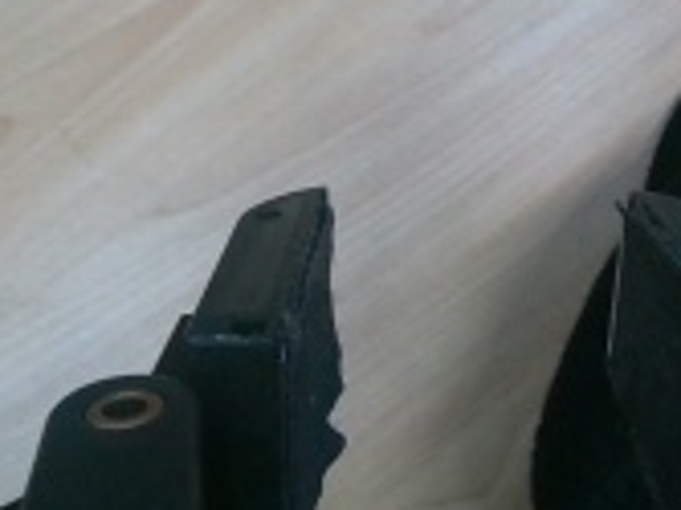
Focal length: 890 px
How far apart are the spot at (193, 30) and the spot at (662, 222) in real space, point to point, in cm? 19.2 centimetres
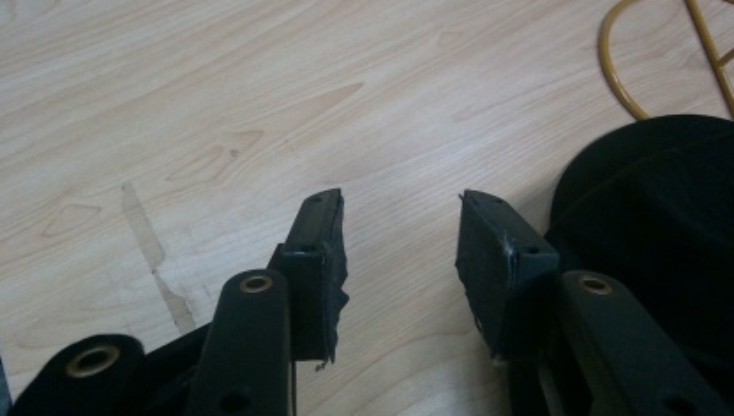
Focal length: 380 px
How far apart are the spot at (463, 337) and the spot at (360, 180) in real space, point to point, in cm? 10.2 centimetres
